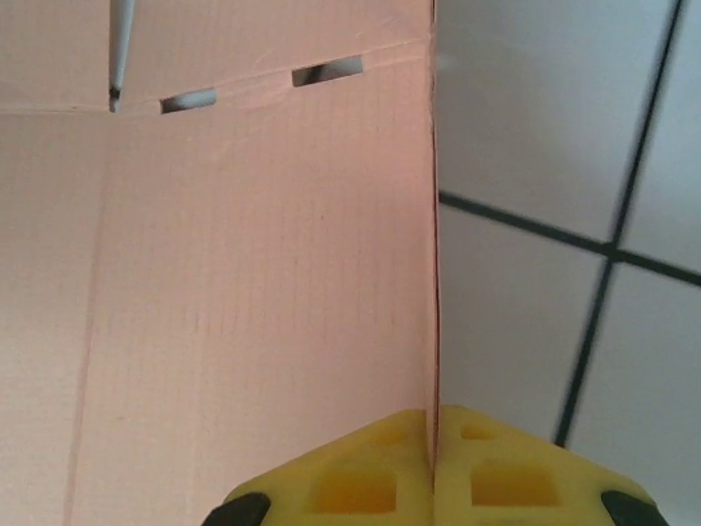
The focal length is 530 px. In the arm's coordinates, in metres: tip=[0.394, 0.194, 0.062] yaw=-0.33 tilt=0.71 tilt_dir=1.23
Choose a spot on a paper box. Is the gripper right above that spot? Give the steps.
Paper box: pixel (216, 297)
Going straight down, the gripper lands at: (430, 418)
Offset right in the image ~ -0.056 m
Offset up in the image ~ 0.031 m
Image right, in the arm's axes = (cos(yaw), sin(yaw)) = (cos(-0.33), sin(-0.33)) = (0.946, -0.324)
Image up, in the arm's axes = (-sin(yaw), cos(yaw)) = (0.324, 0.946)
Move = offset right * image right + offset up * image up = -0.056 * (0.946, -0.324) + 0.031 * (0.324, 0.946) = (-0.043, 0.047) m
Target = tip + move = (0.394, 0.194) + (-0.043, 0.047) = (0.351, 0.241) m
Length of the move = sqrt((-0.043)**2 + 0.047**2) = 0.064 m
Lined up (within 0.02 m)? 0.064 >= 0.02, so no
